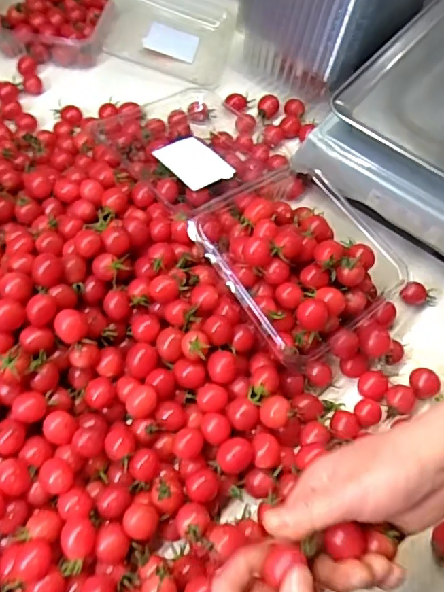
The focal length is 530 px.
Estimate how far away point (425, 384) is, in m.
0.521
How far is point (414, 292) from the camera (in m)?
0.568
